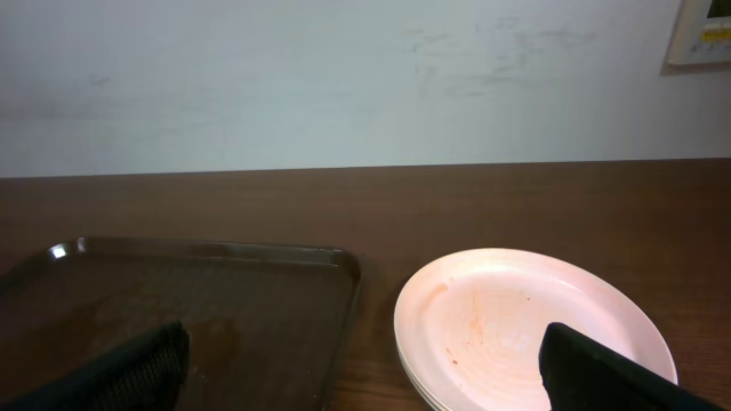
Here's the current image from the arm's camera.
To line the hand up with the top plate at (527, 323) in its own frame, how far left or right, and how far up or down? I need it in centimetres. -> 13.2 cm right, 14.0 cm down
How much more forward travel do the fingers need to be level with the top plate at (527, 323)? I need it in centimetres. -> 16.0 cm
